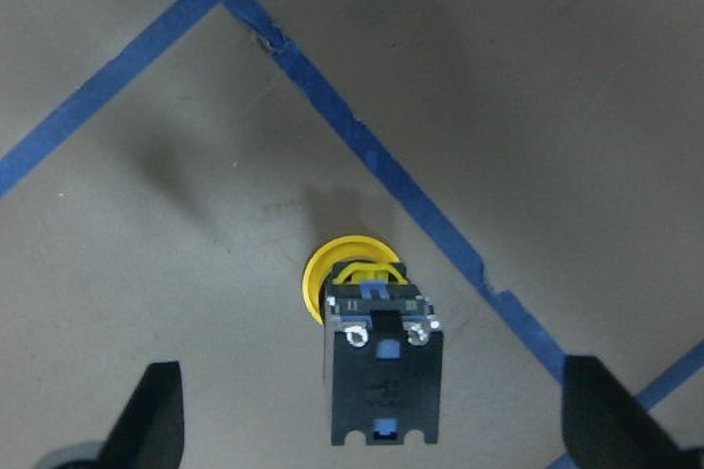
How long is a straight line from the fingertips to the yellow button near [379, 362]?
0.5 cm
